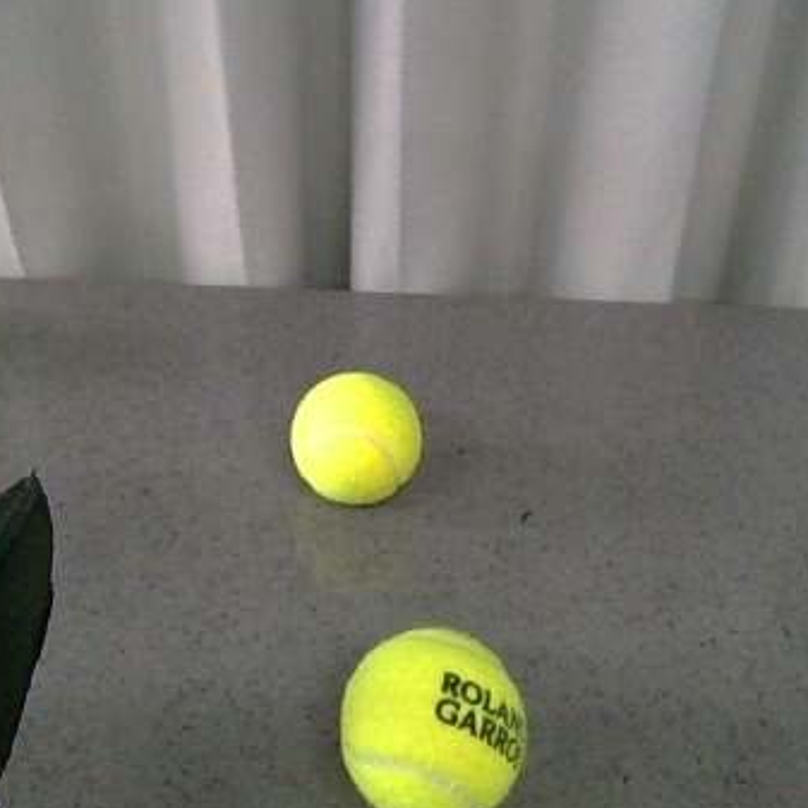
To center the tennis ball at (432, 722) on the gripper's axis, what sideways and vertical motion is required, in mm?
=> right: 18 mm / down: 222 mm
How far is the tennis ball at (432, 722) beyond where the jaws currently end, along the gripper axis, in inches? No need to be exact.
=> about 5 in
